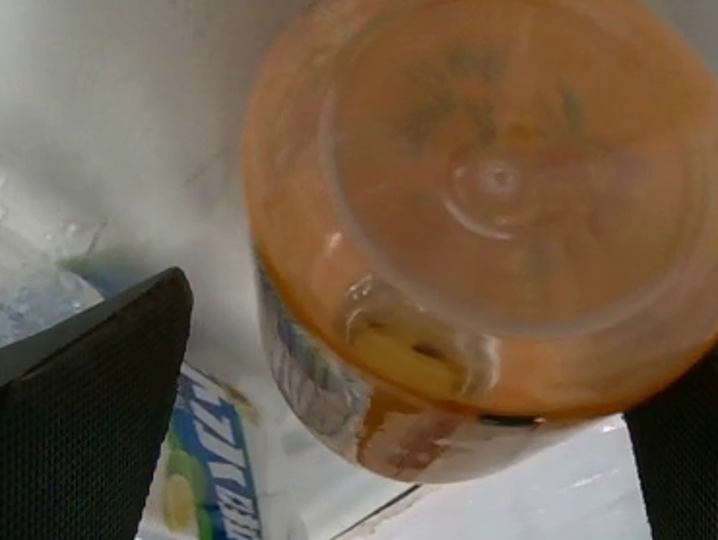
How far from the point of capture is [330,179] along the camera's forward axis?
0.271 feet

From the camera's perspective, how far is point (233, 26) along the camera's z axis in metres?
0.13

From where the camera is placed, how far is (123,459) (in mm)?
125

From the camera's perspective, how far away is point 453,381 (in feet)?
0.26

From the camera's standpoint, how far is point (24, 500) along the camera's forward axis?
0.10 meters

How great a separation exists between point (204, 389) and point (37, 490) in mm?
98

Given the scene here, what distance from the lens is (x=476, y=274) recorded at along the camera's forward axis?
7.9 centimetres

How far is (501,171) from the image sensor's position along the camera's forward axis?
0.278 feet

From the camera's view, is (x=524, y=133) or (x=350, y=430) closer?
(x=524, y=133)

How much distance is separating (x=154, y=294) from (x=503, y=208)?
2.95 inches

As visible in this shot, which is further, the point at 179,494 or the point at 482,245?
the point at 179,494

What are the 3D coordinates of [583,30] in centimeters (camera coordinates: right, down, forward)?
(2.9, -3.0, 9.3)

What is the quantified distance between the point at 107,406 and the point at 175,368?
0.095 feet

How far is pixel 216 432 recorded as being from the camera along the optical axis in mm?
195

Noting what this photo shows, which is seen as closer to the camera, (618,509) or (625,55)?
(625,55)

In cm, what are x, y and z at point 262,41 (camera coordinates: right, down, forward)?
(-1.6, -3.9, 12.8)

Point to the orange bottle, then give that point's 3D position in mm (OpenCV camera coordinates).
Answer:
(501, 206), at (16, -7, 83)

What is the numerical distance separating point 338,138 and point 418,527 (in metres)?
0.30
